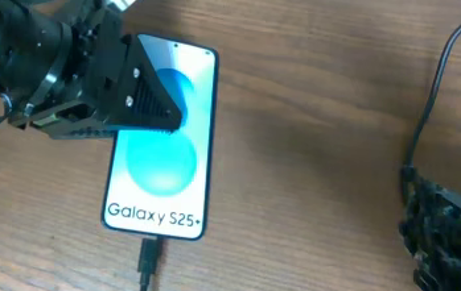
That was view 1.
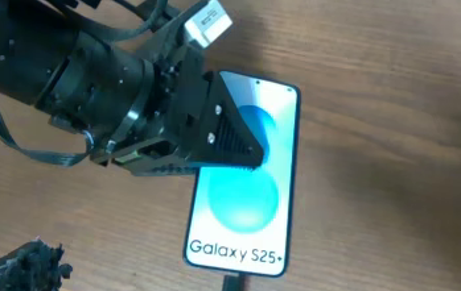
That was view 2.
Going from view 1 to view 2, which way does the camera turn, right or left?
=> left
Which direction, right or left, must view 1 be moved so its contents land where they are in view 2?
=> right
